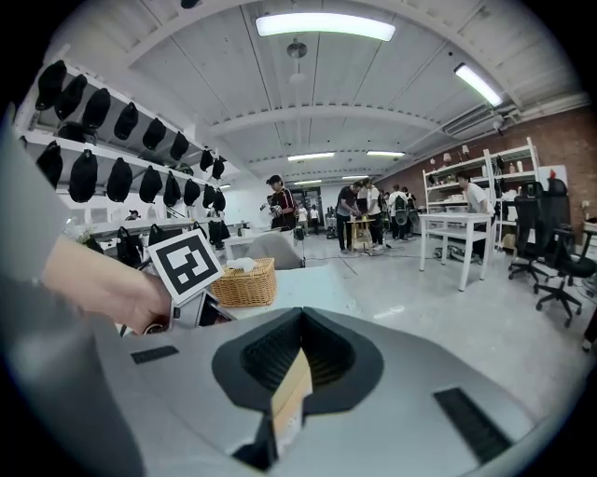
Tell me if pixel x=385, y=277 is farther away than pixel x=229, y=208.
No
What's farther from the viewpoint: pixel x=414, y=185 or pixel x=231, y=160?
pixel x=414, y=185
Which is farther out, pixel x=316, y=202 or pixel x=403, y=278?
pixel x=316, y=202
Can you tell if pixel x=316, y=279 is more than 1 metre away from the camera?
No
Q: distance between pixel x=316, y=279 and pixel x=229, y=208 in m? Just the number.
5.02
